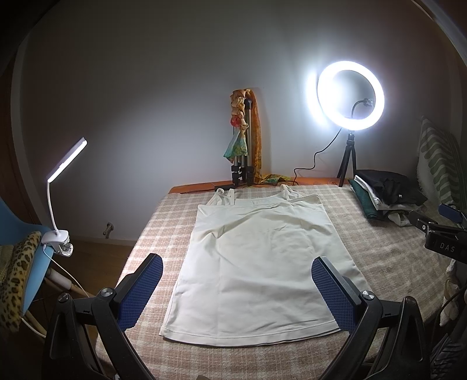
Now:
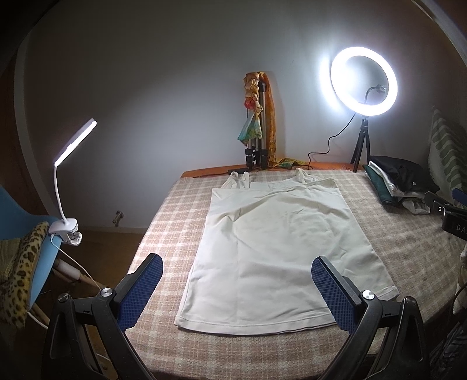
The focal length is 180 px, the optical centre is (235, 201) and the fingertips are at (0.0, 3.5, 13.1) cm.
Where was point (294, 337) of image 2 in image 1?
[272, 349]
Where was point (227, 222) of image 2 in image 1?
[211, 238]
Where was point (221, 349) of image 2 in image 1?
[202, 359]
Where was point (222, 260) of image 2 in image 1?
[205, 275]
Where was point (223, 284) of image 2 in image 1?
[205, 298]
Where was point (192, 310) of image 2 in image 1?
[176, 322]
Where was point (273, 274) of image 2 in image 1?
[253, 289]
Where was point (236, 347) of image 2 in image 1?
[217, 357]
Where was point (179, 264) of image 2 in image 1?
[165, 278]
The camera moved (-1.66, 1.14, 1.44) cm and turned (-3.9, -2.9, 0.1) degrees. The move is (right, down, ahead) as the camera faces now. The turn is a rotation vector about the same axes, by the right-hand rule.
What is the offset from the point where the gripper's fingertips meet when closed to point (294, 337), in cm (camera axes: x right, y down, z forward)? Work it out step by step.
In image 1: (272, 349)
Lens distortion: too large to triangulate
Estimated depth ≈ 18.1 cm
Right of the camera ≈ 7.9 cm
Down from the camera ≈ 18.3 cm
From the fingertips = (right, down, depth) − fingertips = (7.9, 18.3, 18.1) − (0.0, 3.5, 13.1) = (7.9, 14.8, 5.0) cm
If I closed now, would that point be between the fingertips? no
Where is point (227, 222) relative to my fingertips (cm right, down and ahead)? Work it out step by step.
In image 1: (211, 238)
Lens distortion: small
Without the rotation = (211, 238) rotated by (3.9, 2.9, -0.1) degrees = (220, 225)
Shift in x = 220 − 227 = -7 px, too small to triangulate
Estimated depth ≈ 38.3 cm
Right of the camera = (x − centre x) × depth ÷ focal length = (227 − 235) × 38.3 ÷ 180 = -1.7 cm
Down from the camera = (y − centre y) × depth ÷ focal length = (222 − 201) × 38.3 ÷ 180 = 4.5 cm
From the fingertips = (right, down, depth) − fingertips = (-1.7, 4.5, 38.3) − (0.0, 3.5, 13.1) = (-1.7, 1.0, 25.2) cm
If I closed now, would that point be between the fingertips? no
